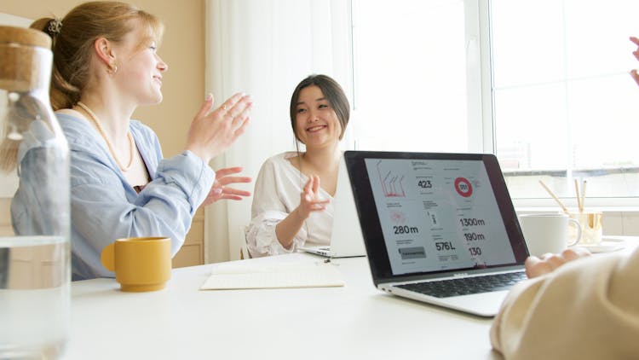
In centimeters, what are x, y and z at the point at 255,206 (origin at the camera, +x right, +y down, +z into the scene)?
(-26, 11, 204)

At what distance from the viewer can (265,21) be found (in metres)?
3.16

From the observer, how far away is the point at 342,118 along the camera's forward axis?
2.23 m

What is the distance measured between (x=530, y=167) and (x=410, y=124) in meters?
0.68

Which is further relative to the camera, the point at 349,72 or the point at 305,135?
the point at 349,72

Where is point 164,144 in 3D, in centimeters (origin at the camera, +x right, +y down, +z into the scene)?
(-101, -23, 330)

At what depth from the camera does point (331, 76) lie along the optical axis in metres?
2.92

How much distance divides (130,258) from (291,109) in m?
1.53

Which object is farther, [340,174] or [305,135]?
[305,135]

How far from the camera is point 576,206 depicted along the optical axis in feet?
7.64

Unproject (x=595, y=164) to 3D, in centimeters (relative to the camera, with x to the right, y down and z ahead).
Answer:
(129, -7, 235)

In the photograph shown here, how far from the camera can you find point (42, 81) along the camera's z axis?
0.41m

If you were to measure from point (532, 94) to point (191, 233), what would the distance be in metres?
2.29

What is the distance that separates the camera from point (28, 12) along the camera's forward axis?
8.77 feet

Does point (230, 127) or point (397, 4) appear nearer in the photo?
point (230, 127)

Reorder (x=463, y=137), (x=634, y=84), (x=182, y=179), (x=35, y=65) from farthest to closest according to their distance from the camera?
(x=463, y=137), (x=634, y=84), (x=182, y=179), (x=35, y=65)

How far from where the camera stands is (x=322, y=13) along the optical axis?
2949mm

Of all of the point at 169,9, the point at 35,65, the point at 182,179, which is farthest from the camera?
the point at 169,9

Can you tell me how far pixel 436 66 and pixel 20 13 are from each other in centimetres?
224

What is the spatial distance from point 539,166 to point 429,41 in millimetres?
912

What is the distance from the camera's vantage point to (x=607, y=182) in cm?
232

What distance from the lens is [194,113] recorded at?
349cm

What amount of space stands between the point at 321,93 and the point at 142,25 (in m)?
0.93
